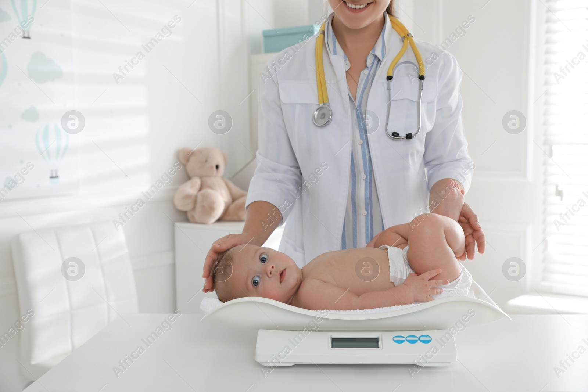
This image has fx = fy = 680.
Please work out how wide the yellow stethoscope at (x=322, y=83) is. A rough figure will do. My estimate is 21 cm.
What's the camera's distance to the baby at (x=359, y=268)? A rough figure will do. The camera is 114 cm from the baby at (x=359, y=268).
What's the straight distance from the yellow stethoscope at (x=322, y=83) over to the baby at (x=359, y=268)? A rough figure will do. I get 38 cm.
